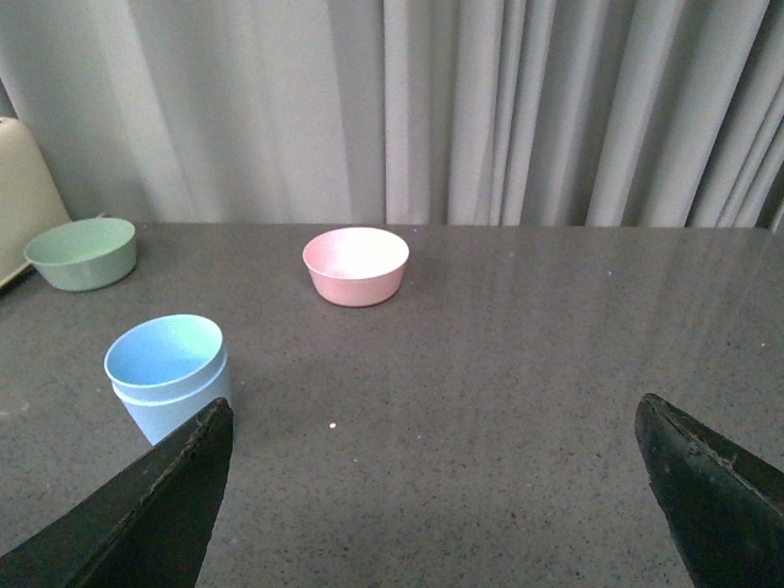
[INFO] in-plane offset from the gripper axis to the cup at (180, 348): Left 17 cm, down 15 cm.
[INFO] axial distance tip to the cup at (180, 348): 23 cm.
